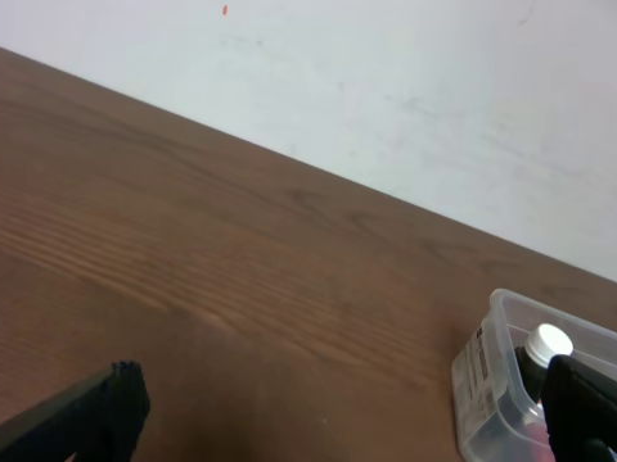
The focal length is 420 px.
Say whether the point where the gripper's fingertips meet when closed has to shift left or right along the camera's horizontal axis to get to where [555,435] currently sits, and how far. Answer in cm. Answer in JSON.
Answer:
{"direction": "right", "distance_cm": 4.8}

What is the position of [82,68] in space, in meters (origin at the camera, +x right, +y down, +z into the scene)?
(-0.330, -0.239, 0.631)

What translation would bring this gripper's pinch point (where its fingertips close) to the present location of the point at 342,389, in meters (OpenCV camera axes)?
(0.024, 0.102, 0.259)

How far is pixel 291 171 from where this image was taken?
621 mm

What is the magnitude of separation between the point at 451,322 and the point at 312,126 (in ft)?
1.093

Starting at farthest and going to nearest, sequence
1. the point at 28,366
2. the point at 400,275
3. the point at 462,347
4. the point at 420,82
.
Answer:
the point at 420,82, the point at 400,275, the point at 462,347, the point at 28,366

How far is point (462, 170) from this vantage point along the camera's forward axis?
0.598 m

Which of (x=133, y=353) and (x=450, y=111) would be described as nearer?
(x=133, y=353)

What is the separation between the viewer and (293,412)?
325 millimetres

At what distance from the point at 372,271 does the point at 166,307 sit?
23.6 centimetres

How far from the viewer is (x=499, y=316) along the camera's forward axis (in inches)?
13.32

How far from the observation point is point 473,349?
0.364m

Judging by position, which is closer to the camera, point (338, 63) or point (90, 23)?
point (338, 63)

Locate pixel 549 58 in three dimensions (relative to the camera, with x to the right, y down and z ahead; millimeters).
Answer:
(299, -215, 495)

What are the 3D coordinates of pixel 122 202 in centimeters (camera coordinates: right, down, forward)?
(-19.6, -3.1, 45.5)

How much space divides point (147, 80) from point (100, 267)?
352 mm

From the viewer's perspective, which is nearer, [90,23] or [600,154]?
[600,154]

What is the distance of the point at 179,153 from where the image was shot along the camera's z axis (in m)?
0.563

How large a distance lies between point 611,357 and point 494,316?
0.153 meters

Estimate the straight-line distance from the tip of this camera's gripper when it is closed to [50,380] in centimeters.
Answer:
27.4

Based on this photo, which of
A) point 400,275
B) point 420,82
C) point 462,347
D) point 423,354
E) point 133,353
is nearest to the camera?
point 133,353

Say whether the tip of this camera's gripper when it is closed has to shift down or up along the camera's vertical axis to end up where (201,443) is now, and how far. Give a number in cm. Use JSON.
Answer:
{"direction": "down", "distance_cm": 11.1}

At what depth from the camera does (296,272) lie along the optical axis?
45.3 centimetres

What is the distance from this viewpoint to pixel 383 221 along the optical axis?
591 mm

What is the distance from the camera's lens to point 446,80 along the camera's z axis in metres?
0.536

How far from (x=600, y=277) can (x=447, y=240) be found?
0.931 ft

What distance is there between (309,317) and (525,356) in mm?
193
